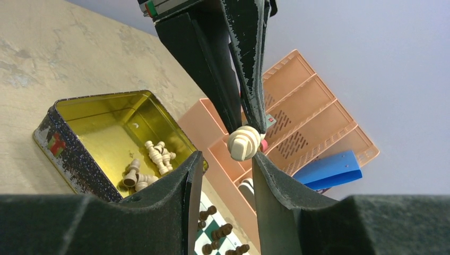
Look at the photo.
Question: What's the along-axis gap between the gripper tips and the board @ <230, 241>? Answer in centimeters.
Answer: 1.5 cm or so.

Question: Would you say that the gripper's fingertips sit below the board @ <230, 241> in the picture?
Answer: No.

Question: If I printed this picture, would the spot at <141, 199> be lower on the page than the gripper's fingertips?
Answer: Yes.

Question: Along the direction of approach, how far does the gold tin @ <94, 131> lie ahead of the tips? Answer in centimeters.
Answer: Roughly 11.7 cm.

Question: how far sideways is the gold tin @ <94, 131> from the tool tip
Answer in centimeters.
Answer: About 18.6 cm to the left, I think.

